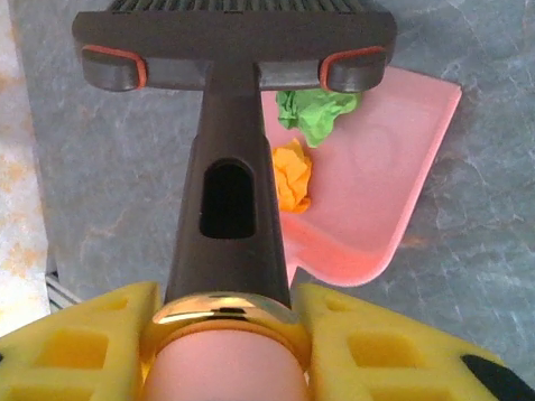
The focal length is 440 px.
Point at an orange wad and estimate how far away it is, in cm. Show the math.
Pixel: (293, 176)
Edge pixels: (292, 139), (292, 213)
Apparent size = 213 - 139 = 74 px
True size ≈ 5.0 cm
Depth = focal length · true size / apparent size = 440 · 5.0 / 74 = 29.7 cm
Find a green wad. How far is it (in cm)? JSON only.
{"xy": [315, 111], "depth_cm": 23.6}
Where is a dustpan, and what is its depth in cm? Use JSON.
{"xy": [384, 177], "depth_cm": 25.3}
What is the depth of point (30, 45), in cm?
59.7
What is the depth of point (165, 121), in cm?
40.1
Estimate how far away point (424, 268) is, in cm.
24.5
